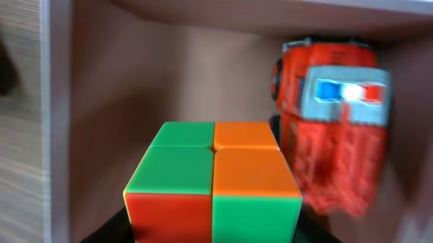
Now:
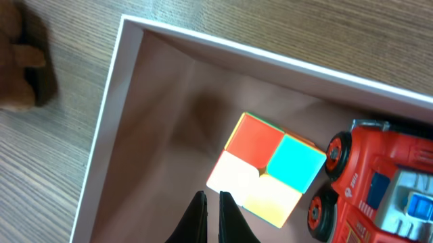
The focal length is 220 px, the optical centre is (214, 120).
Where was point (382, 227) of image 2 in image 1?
[303, 117]
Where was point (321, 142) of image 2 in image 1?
[266, 74]
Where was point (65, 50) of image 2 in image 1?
[16, 35]
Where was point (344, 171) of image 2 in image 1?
[280, 88]
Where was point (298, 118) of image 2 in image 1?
[242, 57]
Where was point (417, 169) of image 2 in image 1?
[328, 66]
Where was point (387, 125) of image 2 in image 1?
[309, 41]
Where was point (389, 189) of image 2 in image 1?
[305, 84]
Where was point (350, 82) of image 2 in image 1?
out of view
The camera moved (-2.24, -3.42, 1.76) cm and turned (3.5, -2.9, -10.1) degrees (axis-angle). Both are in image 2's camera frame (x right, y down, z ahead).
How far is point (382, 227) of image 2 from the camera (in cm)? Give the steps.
In image 1: (303, 117)
Lens distortion: small
With the camera's turn undone = (303, 117) rotated by (-3.5, 2.9, 10.1) degrees = (314, 148)
Parallax in y = 148 - 227 = -79 px
Pixels from centre = 148 - 120 = 28 px
Depth = (focal length * move down - pixels from centre * move ahead) / parallax = (220 * (-3.42) - 28 * 1.76) / (-79) = (-752.4 - 49.28) / (-79) = -801.68 / (-79) = 10.1 cm
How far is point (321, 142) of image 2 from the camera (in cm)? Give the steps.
In image 1: (266, 74)
Lens distortion: small
With the camera's turn undone = (266, 74) rotated by (-3.5, 2.9, 10.1) degrees = (283, 98)
Parallax in y = 98 - 142 = -44 px
Pixels from centre = 98 - 120 = -22 px
Depth = (focal length * move down - pixels from centre * move ahead) / parallax = (220 * (-3.42) - (-22) * 1.76) / (-44) = (-752.4 - (-38.72)) / (-44) = -713.68 / (-44) = 16.2 cm
